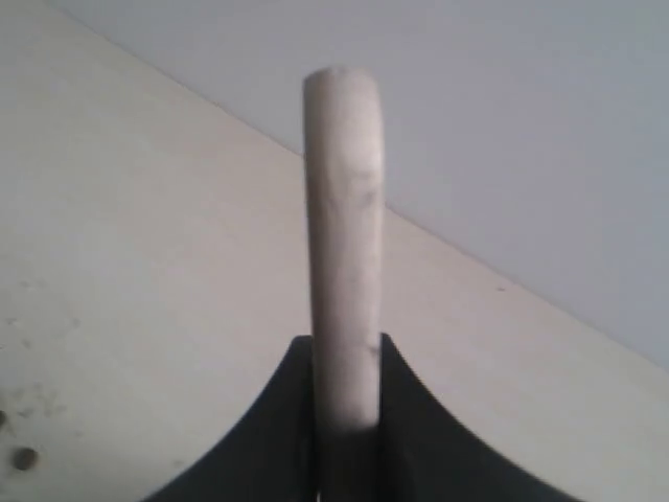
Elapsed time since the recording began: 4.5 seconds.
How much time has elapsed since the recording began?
The elapsed time is 4.5 seconds.

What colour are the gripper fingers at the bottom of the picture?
The gripper fingers are black.

Based on this photo, what's the distance between point <600, 392> and the handle at <343, 208> in meters?
They're about 0.371 metres apart.

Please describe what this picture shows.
A pale, rod-shaped object stands upright between dark gripper fingers, with a plain light surface behind it and a few small dark spots at the lower left.

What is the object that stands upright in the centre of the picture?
A pale, rounded rod or handle.

